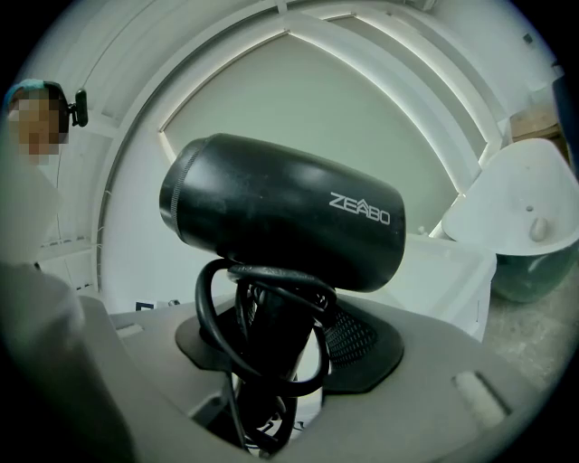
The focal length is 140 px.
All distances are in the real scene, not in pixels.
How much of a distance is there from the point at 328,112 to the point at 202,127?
0.943 meters

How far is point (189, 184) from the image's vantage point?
2.71 inches

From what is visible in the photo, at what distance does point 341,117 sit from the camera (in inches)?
27.20

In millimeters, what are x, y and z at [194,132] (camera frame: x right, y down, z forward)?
(-779, -779, 832)

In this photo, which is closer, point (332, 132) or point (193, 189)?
point (193, 189)

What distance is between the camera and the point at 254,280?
0.075 m

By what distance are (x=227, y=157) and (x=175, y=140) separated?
1.473 metres

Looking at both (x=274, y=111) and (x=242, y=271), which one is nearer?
(x=242, y=271)

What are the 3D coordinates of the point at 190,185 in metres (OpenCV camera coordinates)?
(-0.059, -0.026, 0.069)

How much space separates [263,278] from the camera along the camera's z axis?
74 millimetres

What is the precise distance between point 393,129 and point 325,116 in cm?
47.4

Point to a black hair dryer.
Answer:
(284,211)

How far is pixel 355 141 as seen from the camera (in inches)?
27.53

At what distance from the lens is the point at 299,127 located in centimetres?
72.6

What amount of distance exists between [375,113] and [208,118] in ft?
3.975

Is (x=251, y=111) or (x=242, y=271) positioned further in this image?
(x=251, y=111)

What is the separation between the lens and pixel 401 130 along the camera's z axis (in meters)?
0.651

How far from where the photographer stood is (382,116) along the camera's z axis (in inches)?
25.83
